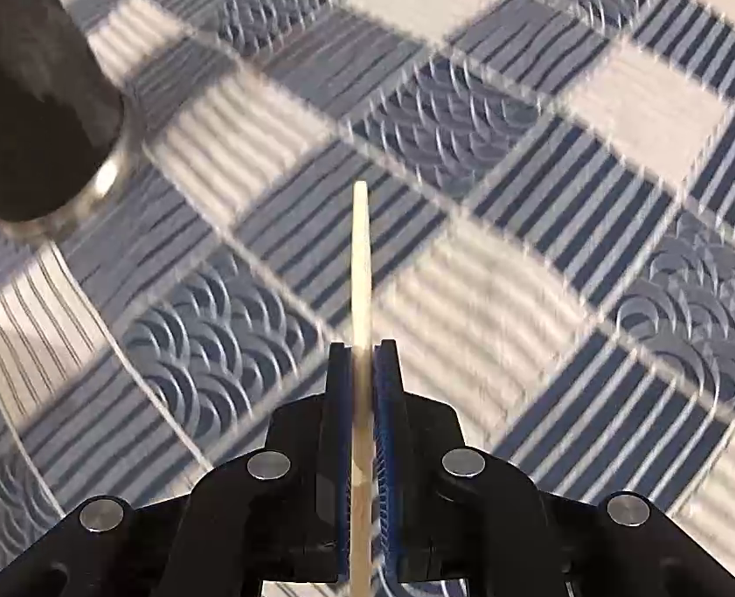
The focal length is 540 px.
Comparing the spot at 710,145 and the spot at 146,146, the smaller distance from the camera belongs to the spot at 710,145.
Looking through the camera, the spot at 680,460 is about 17.6 cm away.
The estimated depth of the spot at 304,550 from the camera is 7.0 cm.
The spot at 121,31 appears at a camera distance of 31.8 cm.
The distance from the spot at 146,146 to the spot at 121,31 is 12.4 cm.
The spot at 638,374 sits 19.1 cm from the camera.
The spot at 364,432 has a depth from the camera of 11.6 cm.
